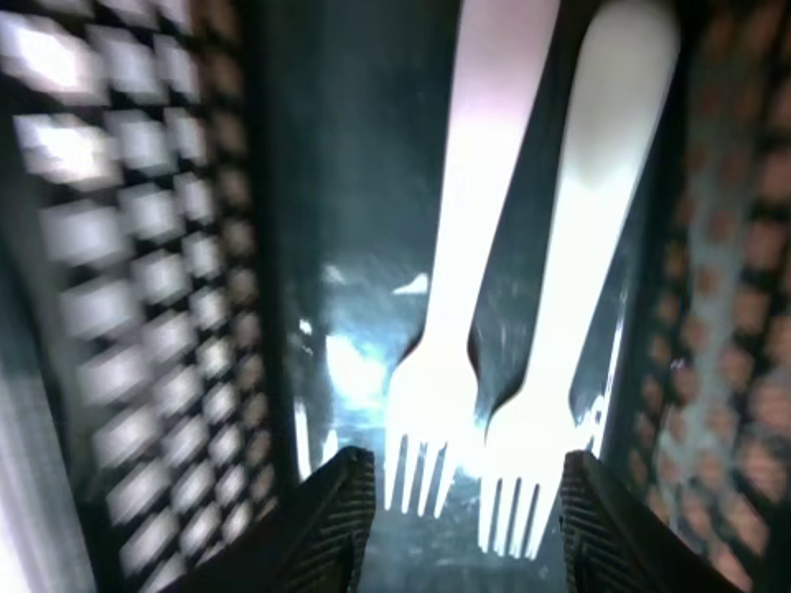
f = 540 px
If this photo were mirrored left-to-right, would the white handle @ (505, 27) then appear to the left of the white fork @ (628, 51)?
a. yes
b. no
b. no
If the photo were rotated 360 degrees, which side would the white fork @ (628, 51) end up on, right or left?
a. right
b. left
a. right
